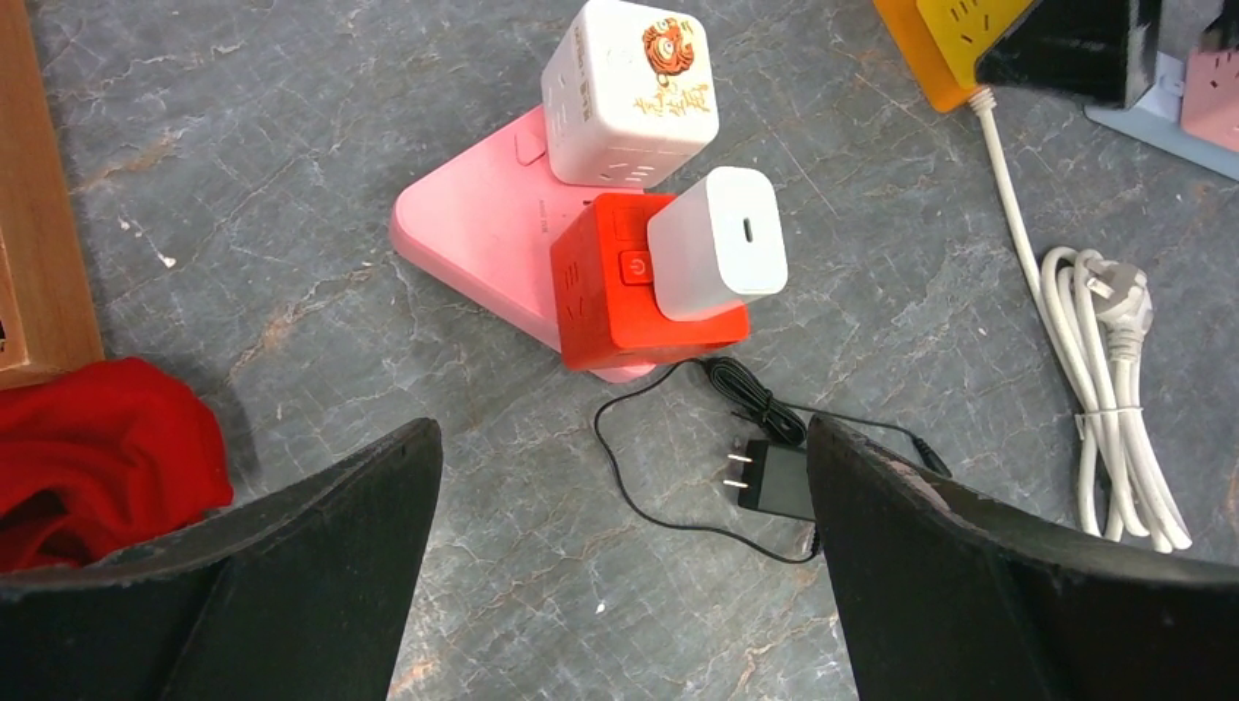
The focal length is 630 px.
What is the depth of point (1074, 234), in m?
0.396
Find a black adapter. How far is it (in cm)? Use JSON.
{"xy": [772, 485], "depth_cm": 30.4}
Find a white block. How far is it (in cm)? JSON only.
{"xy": [630, 105], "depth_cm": 24.2}
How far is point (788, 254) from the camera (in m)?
0.351
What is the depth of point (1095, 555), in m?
0.071
